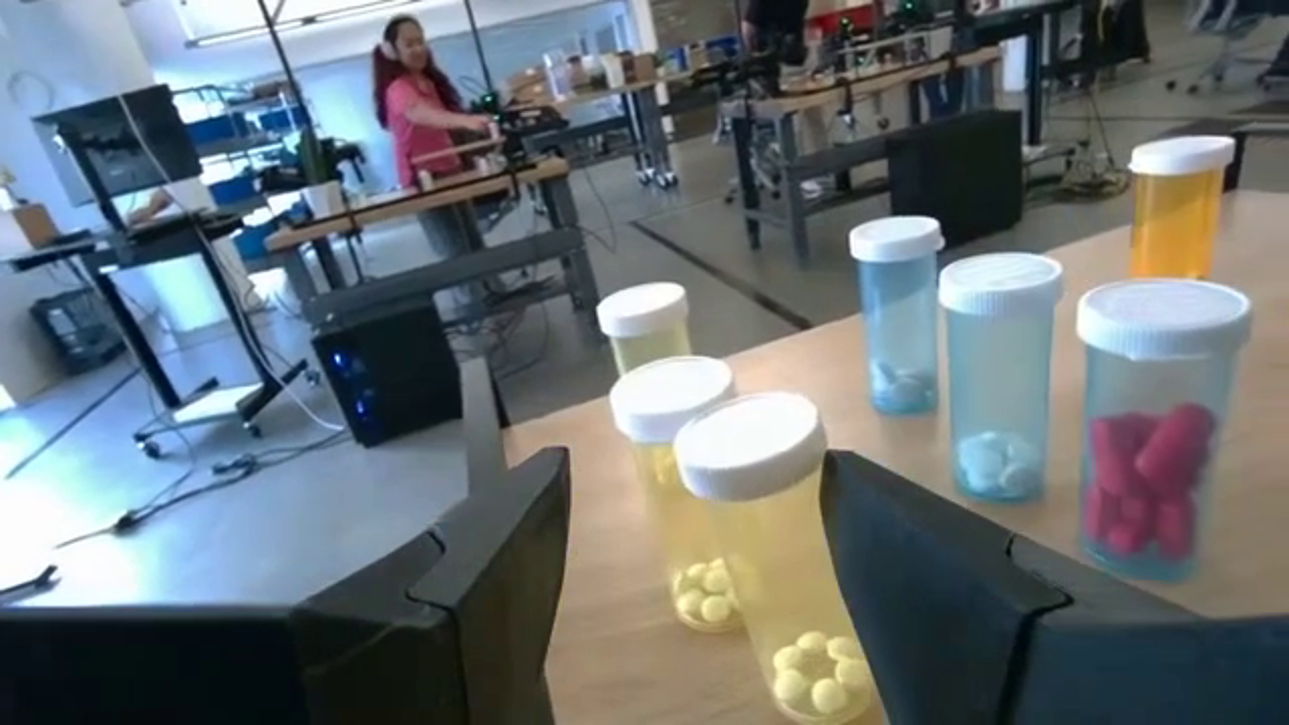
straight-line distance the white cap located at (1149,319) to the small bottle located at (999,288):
3 cm
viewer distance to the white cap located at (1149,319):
12 cm
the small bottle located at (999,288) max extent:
7 cm
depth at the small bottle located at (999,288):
15 cm
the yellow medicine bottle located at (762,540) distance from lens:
11 cm
